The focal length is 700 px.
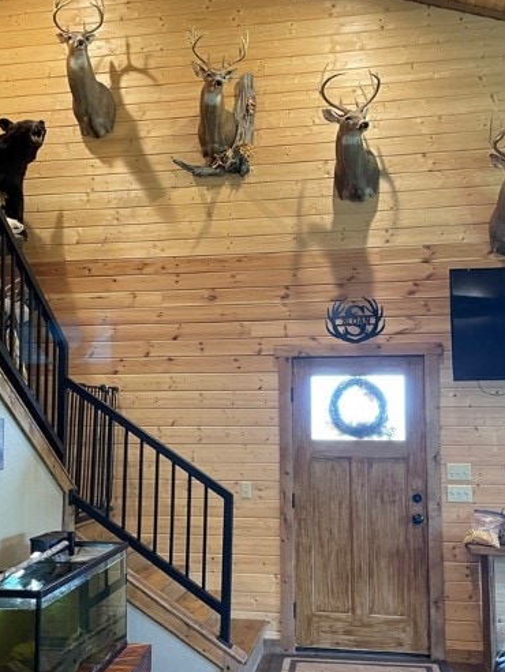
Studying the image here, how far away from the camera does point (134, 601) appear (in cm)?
389

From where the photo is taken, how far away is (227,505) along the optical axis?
407 centimetres

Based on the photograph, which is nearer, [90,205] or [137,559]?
[137,559]

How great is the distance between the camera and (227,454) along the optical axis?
5001 millimetres

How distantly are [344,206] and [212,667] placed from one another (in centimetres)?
318

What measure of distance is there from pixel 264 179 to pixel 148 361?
1.59m

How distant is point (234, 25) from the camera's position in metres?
5.39

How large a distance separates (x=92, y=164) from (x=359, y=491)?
316 centimetres

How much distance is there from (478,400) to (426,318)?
66cm

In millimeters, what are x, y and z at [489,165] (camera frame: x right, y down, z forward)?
(1634, -1175, 5034)

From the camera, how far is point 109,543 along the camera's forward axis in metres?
3.51

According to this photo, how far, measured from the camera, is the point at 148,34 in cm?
547

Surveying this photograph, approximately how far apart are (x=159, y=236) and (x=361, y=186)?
1508 millimetres

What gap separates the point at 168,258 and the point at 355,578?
2660 mm

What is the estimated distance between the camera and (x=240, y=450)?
16.4 feet

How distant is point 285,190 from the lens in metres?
5.19

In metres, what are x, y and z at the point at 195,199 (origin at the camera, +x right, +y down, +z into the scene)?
(-0.42, -1.01, 5.26)

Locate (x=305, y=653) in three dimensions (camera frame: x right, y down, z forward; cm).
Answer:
(36, 219, 475)

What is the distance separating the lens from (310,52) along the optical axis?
5288 millimetres
